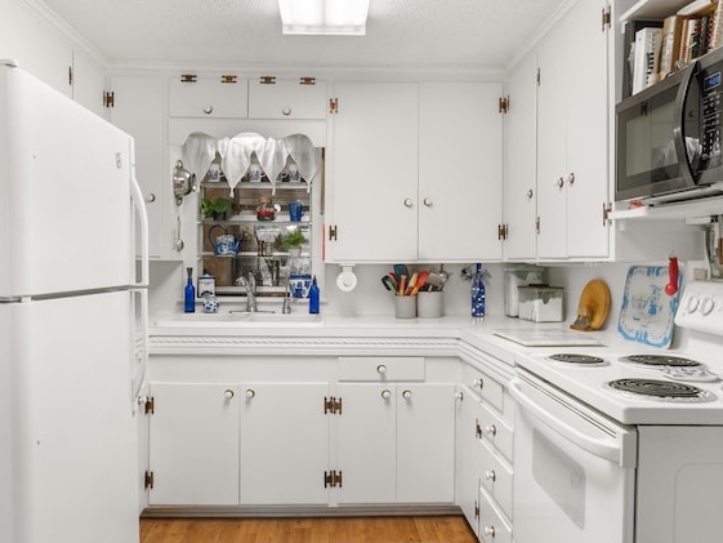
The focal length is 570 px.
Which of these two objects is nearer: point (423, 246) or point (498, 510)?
point (498, 510)

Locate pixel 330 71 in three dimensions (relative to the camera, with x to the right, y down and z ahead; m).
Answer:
(-0.17, -1.06, 3.01)

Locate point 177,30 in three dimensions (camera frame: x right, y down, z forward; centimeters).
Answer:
(-84, -110, 257)

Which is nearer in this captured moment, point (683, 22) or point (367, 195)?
point (683, 22)

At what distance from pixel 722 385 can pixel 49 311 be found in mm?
1680

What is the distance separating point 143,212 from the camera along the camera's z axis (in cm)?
188

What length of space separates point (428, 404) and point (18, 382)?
1904mm

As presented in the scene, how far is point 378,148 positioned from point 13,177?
2.04 metres

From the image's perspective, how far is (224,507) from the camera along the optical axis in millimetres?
2732

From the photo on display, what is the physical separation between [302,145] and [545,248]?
1418 millimetres

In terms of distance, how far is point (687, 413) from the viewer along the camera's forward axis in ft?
4.04

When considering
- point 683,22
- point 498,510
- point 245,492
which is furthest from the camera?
point 245,492

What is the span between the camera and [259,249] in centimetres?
332

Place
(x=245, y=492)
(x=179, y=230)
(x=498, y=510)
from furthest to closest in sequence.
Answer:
(x=179, y=230), (x=245, y=492), (x=498, y=510)

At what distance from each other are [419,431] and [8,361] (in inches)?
76.3

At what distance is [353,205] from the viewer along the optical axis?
3.03 metres

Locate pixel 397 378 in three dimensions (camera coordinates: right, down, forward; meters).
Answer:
(0.17, 0.52, 2.74)

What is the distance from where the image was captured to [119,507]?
1.75 metres

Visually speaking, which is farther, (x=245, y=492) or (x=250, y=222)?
(x=250, y=222)

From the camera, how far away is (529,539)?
1.83 m

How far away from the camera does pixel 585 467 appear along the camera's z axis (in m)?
1.39

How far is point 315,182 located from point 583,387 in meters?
2.23

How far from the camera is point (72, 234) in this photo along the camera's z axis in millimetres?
1440
